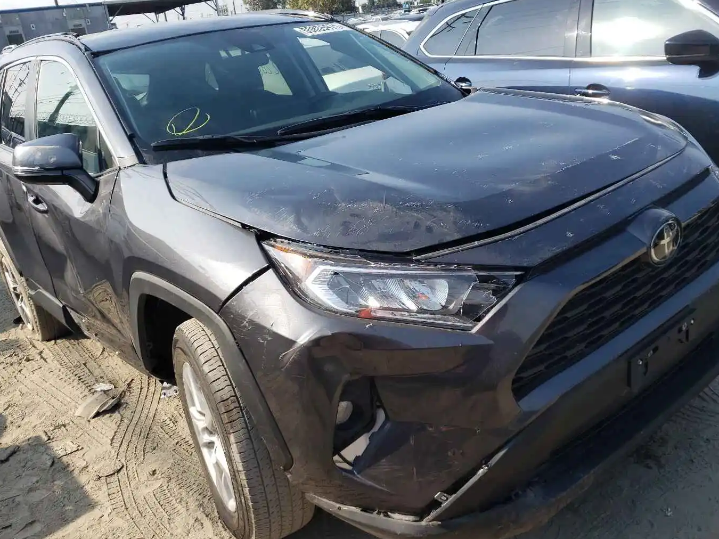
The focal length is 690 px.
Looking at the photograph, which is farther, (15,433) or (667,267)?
(15,433)

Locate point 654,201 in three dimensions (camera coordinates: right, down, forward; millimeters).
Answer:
(857, -198, 2014)

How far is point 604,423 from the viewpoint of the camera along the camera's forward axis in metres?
1.97

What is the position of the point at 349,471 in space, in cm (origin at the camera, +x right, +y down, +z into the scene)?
(-3, 52, 177)

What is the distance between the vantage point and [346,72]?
3.27 m

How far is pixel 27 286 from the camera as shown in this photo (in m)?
3.94

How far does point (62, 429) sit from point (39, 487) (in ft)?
1.59

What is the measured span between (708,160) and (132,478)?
99.3 inches

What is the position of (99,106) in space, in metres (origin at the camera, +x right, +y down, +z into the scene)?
(-1.01, -0.63, 2.72)

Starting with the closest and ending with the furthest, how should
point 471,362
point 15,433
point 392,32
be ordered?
1. point 471,362
2. point 15,433
3. point 392,32

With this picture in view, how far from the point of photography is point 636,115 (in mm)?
2595

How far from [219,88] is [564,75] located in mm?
2617

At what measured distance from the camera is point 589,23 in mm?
4528

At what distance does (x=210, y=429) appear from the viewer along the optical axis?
2.35 m

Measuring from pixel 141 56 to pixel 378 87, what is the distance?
3.39 ft

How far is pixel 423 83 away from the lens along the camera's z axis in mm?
3267

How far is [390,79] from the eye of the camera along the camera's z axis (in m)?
3.25

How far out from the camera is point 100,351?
422cm

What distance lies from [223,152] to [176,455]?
1358 mm

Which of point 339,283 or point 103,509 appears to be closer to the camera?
point 339,283

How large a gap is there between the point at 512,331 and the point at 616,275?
402mm

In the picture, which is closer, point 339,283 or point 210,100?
point 339,283

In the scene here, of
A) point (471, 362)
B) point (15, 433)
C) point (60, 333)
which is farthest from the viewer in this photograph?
point (60, 333)
